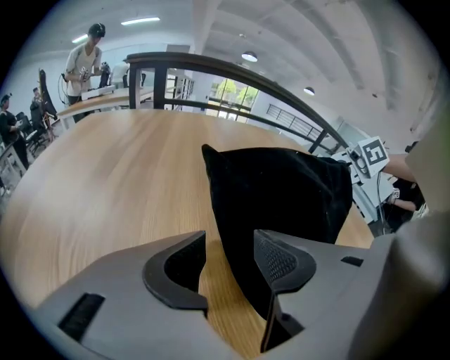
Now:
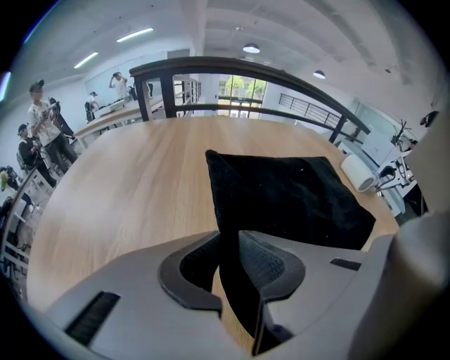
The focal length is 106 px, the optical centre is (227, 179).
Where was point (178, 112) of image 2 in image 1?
[166, 106]
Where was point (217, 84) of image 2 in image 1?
[210, 86]
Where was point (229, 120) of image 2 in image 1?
[217, 120]
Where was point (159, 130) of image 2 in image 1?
[144, 119]
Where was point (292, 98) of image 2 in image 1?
[279, 109]
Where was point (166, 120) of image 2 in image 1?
[153, 111]
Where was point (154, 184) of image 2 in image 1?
[131, 171]
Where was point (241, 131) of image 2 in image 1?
[226, 131]
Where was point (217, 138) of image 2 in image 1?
[202, 135]
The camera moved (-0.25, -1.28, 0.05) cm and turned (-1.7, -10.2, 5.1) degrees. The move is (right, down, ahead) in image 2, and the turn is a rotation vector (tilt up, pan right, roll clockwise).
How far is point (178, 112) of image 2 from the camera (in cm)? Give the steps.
In image 1: (166, 106)
Lens distortion: too large to triangulate
Estimated depth ≈ 47.4 cm
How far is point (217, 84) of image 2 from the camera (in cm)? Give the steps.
In image 1: (210, 86)
Lens distortion: too large to triangulate
Estimated depth ≈ 412.1 cm
